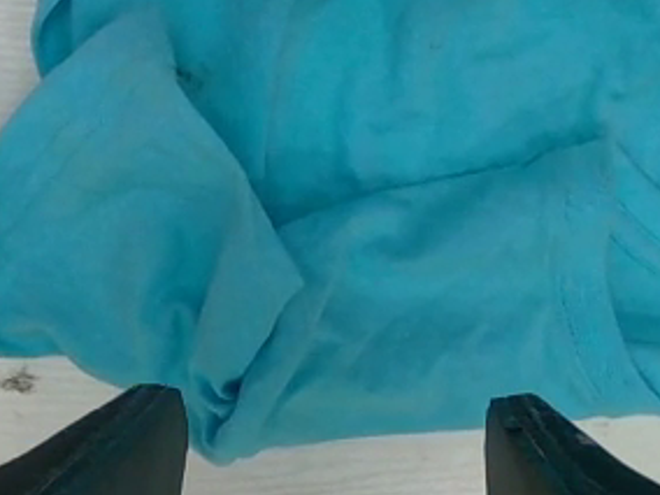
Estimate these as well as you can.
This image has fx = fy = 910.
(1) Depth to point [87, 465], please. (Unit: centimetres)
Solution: 10.3 centimetres
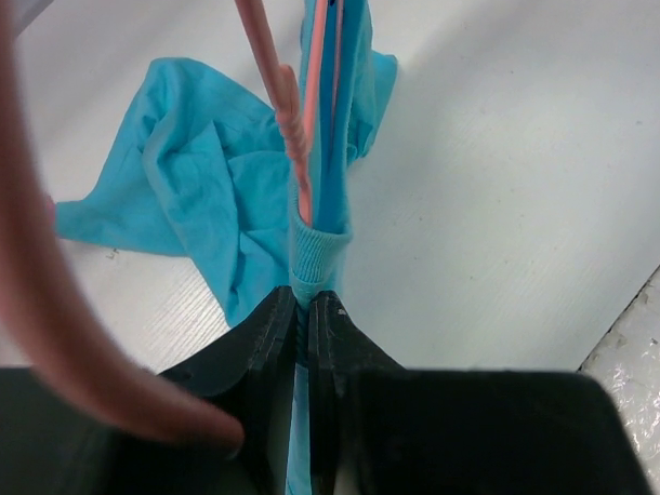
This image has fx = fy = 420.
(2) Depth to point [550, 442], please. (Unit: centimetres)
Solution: 3.1 centimetres
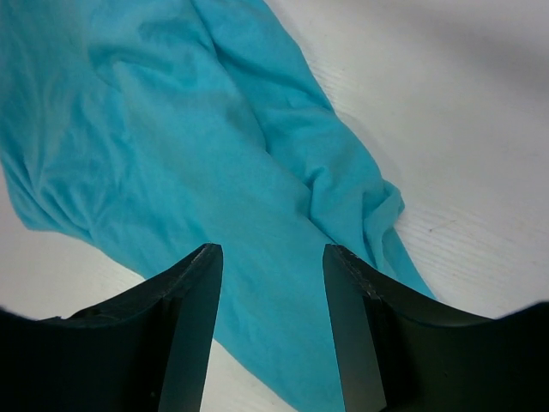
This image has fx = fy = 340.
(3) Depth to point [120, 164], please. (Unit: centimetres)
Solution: 27.2 centimetres
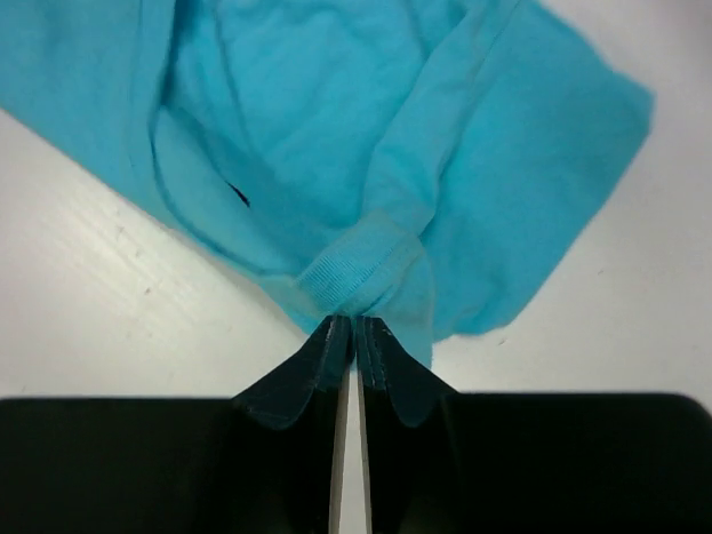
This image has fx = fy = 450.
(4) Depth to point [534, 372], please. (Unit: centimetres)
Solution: 26.2 centimetres
